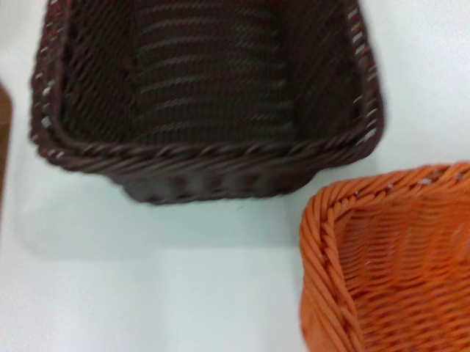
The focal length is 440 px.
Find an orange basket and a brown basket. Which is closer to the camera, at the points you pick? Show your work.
Orange basket: at (399, 292), depth ≈ 33.1 cm
Brown basket: at (186, 100), depth ≈ 37.9 cm
Depths: 33.1 < 37.9
Closer to the camera: orange basket
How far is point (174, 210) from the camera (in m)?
0.355
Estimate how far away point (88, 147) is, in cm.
25.0
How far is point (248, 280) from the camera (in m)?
0.336
